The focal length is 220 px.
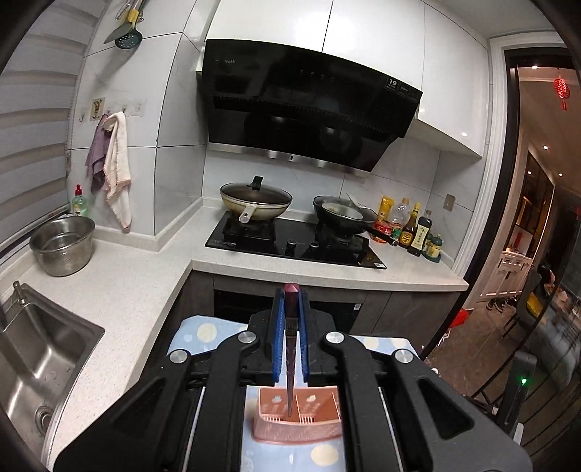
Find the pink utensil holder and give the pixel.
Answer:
[298, 421]

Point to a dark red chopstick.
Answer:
(291, 363)

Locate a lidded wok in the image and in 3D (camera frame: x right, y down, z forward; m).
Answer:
[256, 205], at (-0.132, -0.115, 0.847)

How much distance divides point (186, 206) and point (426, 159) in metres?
1.461

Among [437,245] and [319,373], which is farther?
[437,245]

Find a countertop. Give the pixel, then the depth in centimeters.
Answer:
(138, 291), 48.7 centimeters

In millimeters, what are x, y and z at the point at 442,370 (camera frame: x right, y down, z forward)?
(1201, 1072, 1225)

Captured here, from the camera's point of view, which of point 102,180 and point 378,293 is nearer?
point 102,180

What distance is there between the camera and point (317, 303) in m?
0.828

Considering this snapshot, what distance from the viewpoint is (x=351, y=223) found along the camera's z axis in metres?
0.927

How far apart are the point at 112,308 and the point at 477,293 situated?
2977 millimetres

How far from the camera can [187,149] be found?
82.3 centimetres

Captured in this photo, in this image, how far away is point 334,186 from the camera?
1251 millimetres

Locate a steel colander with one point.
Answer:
(62,243)

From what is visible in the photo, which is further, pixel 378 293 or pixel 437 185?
pixel 437 185

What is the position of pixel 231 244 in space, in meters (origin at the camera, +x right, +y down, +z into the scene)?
(-0.229, 0.035, 0.833)

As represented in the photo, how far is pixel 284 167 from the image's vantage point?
118.8 centimetres

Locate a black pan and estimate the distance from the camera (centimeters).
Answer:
(345, 216), 91.8 centimeters

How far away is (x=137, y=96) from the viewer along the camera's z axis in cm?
47.7

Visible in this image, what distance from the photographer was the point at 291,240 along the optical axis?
91.2 cm

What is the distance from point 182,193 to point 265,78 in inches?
23.39

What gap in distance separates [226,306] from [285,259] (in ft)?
0.976

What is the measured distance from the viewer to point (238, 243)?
0.865 m
